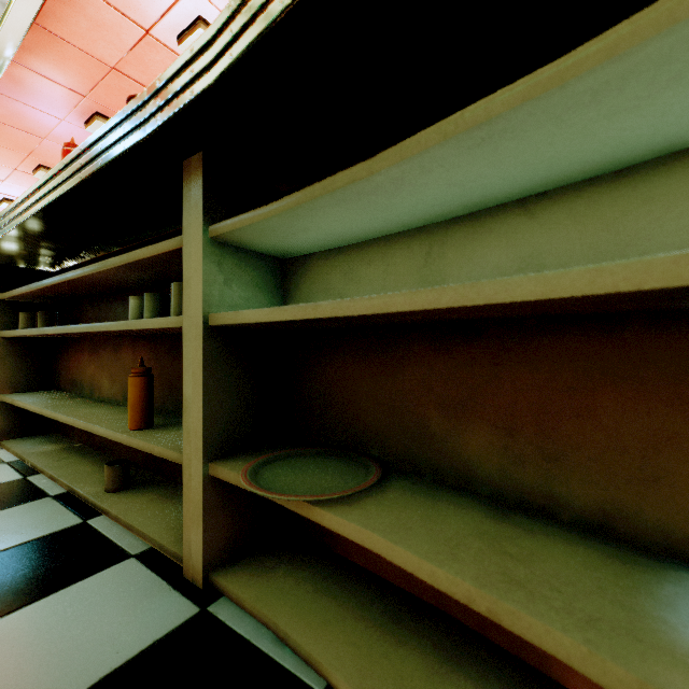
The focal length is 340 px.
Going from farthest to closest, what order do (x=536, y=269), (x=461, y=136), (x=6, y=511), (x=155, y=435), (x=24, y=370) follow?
1. (x=24, y=370)
2. (x=6, y=511)
3. (x=155, y=435)
4. (x=536, y=269)
5. (x=461, y=136)

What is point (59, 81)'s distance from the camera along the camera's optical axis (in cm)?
346

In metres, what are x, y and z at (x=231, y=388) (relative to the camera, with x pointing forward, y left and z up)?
(0.89, 0.29, -0.11)

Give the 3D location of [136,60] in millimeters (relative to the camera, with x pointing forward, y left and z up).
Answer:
(3209, 1940, 2642)

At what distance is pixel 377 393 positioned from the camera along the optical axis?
833 millimetres

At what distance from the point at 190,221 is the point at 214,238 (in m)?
0.08

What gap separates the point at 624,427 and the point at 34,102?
5704 mm

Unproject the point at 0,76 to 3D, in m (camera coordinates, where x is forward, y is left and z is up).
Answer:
(3.13, 3.13, 2.43)

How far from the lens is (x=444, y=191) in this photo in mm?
582

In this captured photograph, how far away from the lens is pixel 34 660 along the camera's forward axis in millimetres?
640

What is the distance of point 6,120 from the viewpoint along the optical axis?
405cm

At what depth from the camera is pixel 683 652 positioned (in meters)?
0.32

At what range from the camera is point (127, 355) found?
5.32 ft

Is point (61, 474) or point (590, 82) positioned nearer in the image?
point (590, 82)

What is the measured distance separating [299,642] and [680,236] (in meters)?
0.90

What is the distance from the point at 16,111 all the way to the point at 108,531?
5211 millimetres

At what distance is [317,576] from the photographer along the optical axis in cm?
83

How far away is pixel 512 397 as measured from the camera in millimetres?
619

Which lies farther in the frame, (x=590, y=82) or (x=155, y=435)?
(x=155, y=435)

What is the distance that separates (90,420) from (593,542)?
1551 mm

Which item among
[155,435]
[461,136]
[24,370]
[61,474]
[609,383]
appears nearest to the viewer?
[461,136]

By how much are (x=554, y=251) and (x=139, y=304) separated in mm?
1294

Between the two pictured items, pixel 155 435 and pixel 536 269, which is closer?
pixel 536 269
